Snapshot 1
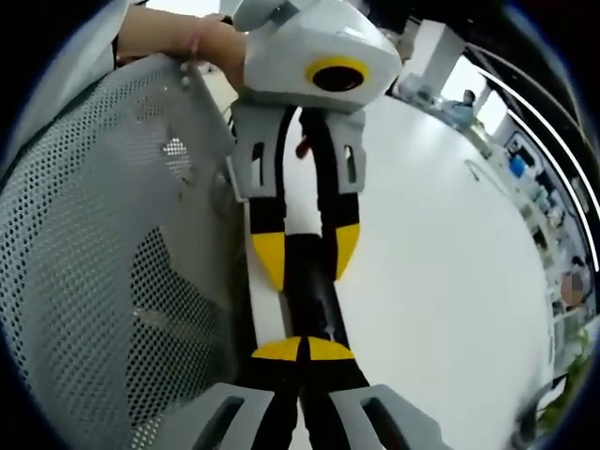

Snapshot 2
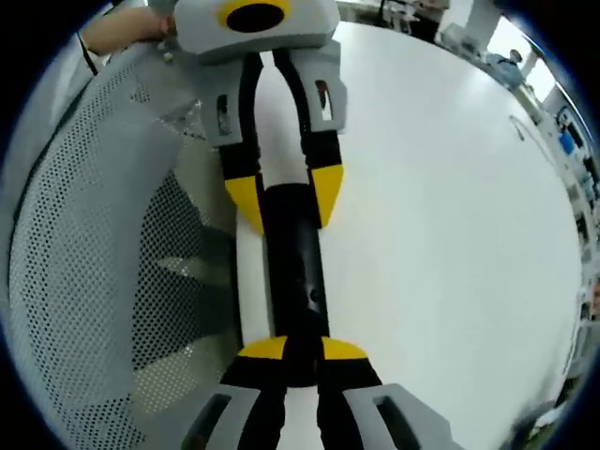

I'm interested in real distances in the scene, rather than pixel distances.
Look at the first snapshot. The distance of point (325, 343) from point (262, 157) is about 4 inches.
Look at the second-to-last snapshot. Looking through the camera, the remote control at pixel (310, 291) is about 5 inches away.
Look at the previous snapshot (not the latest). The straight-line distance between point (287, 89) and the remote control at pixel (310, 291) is 5 inches.
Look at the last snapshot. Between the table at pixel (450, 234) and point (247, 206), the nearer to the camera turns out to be point (247, 206).
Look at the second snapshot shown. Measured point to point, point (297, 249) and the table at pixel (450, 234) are 6 inches apart.
